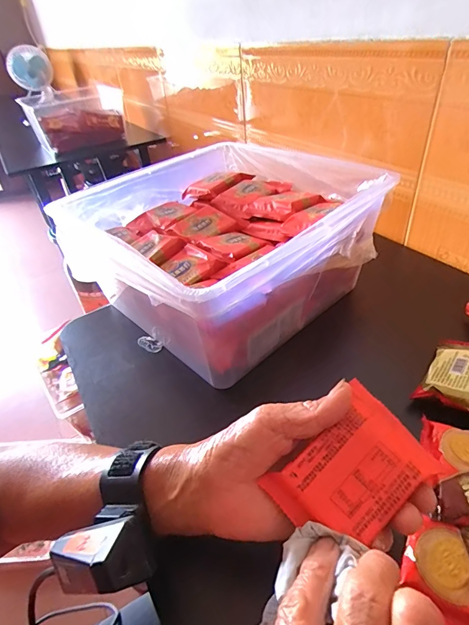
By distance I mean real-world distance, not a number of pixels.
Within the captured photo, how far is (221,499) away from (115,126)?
1.254 metres

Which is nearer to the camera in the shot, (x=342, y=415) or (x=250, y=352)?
(x=342, y=415)

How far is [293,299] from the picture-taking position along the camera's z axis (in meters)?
0.376

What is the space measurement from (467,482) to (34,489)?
12.20 inches

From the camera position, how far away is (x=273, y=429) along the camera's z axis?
22.4 centimetres

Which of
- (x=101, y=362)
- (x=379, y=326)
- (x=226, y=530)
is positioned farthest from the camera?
(x=379, y=326)

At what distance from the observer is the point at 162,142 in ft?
4.202

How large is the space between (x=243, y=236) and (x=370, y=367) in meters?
0.312

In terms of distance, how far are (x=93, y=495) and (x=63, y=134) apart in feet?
3.864

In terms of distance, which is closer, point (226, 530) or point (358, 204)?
point (226, 530)

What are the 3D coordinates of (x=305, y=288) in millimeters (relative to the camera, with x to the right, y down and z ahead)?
(74, -25, 380)

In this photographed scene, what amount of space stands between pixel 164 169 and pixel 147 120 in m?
0.975

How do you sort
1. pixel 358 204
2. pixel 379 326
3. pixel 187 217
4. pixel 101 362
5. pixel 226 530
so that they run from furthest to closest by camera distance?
pixel 379 326 > pixel 187 217 > pixel 101 362 > pixel 358 204 > pixel 226 530

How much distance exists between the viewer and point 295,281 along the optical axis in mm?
354

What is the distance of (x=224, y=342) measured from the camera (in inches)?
13.04

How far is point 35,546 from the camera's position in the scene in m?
0.837

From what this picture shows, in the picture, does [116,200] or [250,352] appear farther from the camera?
[116,200]

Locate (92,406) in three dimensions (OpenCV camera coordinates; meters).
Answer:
(-0.147, 0.098, 0.381)

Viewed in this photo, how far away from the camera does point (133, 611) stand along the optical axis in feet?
1.479

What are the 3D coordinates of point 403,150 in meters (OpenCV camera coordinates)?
(0.234, -0.223, 0.507)

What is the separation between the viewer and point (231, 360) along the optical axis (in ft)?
1.169

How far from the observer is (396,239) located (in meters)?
0.570

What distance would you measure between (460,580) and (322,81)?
0.636 metres
